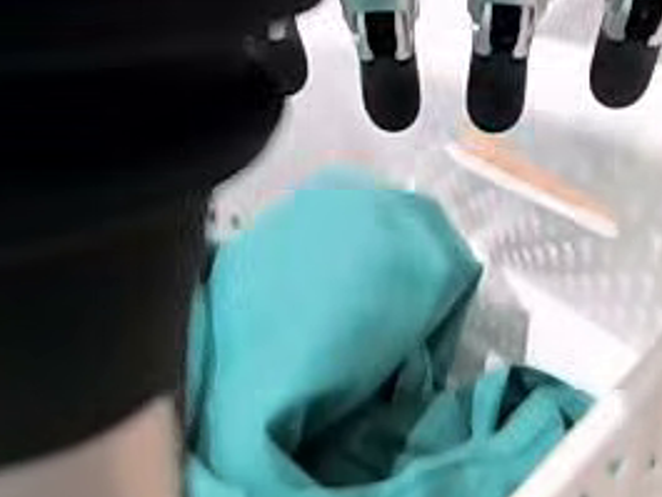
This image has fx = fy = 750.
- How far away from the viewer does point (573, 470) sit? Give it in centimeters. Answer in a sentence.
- The camera is separated from point (573, 470) by 13.7 centimeters.
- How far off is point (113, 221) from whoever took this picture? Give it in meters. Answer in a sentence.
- The distance between the lens and point (113, 221) is 0.056 meters.
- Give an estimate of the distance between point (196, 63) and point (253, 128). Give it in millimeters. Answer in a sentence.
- The segment joining point (196, 63) and point (253, 128) has a length of 8 millimeters.
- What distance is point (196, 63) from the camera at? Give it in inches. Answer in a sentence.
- The distance from the camera to point (196, 63) is 2.2 inches.
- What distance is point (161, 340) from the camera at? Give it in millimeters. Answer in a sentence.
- Along the camera's viewing axis, point (161, 340) is 67 millimeters out.
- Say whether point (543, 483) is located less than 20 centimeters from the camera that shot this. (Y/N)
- Y.
